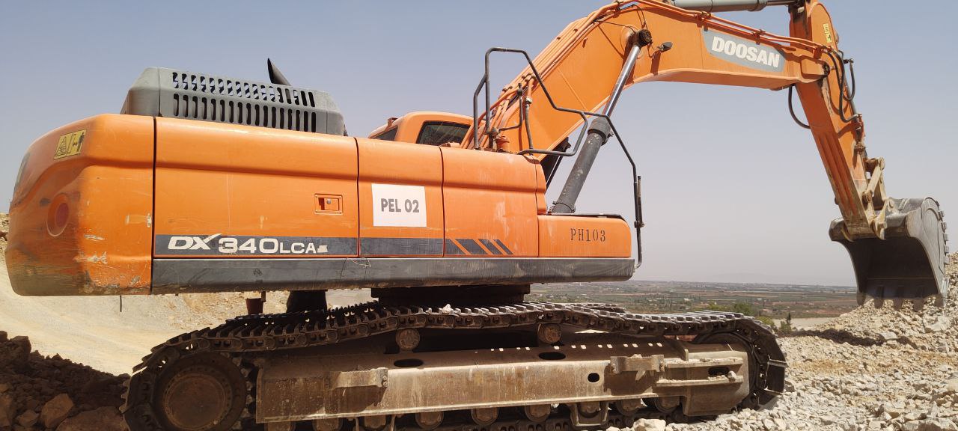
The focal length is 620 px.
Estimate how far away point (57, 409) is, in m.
4.39
